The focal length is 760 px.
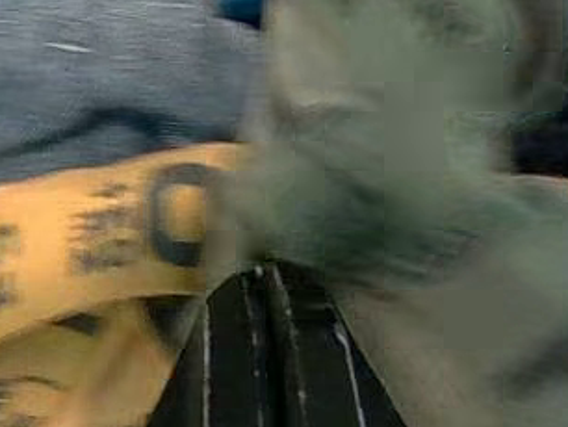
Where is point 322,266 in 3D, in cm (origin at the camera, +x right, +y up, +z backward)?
(0.5, -0.7, -10.6)

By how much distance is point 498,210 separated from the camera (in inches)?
3.70

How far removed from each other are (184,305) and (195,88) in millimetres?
47

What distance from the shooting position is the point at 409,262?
0.101 m

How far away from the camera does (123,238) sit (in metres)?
0.137

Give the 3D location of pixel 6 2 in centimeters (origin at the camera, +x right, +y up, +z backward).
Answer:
(-6.2, 4.7, -16.2)

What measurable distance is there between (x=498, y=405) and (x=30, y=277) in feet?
0.287

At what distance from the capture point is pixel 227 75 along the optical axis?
0.543ft

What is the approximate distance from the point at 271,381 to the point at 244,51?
0.338 feet

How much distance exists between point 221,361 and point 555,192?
0.145 ft

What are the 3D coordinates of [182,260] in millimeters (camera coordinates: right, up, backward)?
(-18, -8, -136)

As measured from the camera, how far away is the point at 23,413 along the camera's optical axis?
0.156 metres

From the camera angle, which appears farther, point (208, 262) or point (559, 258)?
point (208, 262)

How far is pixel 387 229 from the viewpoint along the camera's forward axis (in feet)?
0.329

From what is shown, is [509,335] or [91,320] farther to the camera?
[91,320]

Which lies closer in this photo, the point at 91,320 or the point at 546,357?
the point at 546,357

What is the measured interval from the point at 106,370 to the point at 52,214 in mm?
37

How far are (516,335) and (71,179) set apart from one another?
8.9cm

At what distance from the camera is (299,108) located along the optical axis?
11.2 centimetres

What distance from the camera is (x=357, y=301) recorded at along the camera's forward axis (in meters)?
0.105

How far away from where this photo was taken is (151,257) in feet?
0.448
